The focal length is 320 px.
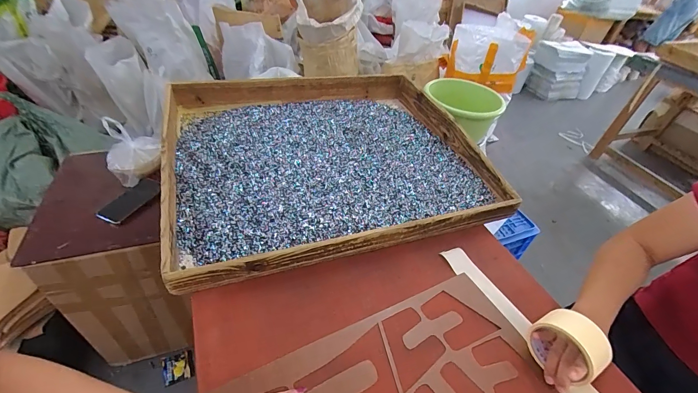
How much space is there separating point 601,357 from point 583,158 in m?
2.361

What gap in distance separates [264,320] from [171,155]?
0.410 metres

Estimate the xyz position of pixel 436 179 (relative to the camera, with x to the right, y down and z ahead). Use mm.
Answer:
(212, -41, 775)

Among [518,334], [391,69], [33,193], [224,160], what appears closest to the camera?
[518,334]

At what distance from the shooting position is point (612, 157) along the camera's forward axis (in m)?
2.186

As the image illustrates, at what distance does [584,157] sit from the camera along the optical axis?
2319 millimetres

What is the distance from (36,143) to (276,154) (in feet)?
3.139

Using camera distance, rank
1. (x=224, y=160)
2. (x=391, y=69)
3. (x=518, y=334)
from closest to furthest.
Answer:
(x=518, y=334) → (x=224, y=160) → (x=391, y=69)

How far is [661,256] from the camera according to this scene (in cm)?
55.4

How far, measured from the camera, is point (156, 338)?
3.286 feet

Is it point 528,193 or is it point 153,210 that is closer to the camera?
point 153,210

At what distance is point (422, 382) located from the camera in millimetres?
458

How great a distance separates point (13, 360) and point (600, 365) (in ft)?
2.335

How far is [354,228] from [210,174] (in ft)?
1.084

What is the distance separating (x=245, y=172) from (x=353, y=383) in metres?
0.470

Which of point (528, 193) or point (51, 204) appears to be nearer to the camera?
point (51, 204)

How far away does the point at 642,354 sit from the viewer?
0.644 meters

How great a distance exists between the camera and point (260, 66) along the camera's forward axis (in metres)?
1.886

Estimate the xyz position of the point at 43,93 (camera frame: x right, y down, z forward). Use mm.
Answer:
(-1536, -518, 1606)

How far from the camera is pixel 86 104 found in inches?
66.77

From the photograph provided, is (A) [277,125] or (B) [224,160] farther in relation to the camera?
(A) [277,125]

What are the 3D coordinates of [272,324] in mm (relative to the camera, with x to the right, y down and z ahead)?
(-117, 196, 490)

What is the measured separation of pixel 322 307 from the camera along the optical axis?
0.526 metres
